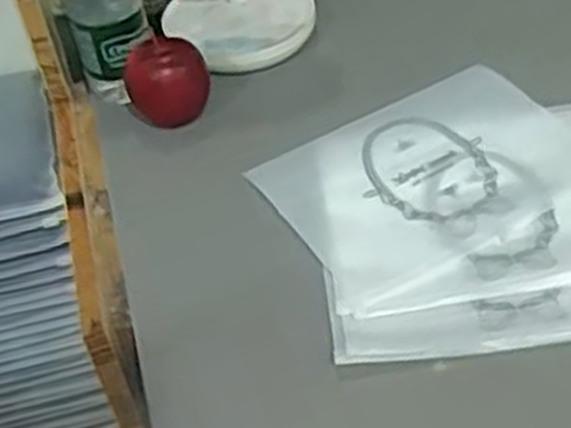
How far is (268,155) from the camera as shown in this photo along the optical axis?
0.731 meters

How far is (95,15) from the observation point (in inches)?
29.81

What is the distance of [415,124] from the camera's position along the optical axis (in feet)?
2.363

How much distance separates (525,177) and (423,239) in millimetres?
94

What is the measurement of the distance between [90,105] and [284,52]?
0.172 meters

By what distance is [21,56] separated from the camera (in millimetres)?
794

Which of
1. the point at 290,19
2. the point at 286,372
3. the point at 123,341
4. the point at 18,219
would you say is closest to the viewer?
the point at 286,372

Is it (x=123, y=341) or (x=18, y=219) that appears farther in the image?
(x=18, y=219)

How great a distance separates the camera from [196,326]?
624mm

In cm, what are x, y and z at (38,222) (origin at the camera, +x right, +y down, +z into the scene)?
(-18.5, 0.5, 72.8)

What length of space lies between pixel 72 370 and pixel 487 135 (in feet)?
1.360

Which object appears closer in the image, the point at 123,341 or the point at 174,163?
the point at 123,341

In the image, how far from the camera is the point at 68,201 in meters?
0.709

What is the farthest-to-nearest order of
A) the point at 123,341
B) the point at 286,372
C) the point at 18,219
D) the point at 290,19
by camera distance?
the point at 290,19
the point at 18,219
the point at 123,341
the point at 286,372

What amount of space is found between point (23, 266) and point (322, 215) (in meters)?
0.251

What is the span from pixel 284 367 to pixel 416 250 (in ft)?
0.414

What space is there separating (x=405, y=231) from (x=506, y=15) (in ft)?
1.518

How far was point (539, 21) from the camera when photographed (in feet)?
3.348

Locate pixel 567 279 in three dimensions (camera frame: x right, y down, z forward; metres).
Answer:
(0.183, 0.043, 0.596)

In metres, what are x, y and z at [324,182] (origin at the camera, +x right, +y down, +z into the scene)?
(0.029, -0.023, 0.684)

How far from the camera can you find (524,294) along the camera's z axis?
593mm

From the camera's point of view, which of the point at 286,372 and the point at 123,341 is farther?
the point at 123,341

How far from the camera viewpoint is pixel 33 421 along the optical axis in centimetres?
87.4
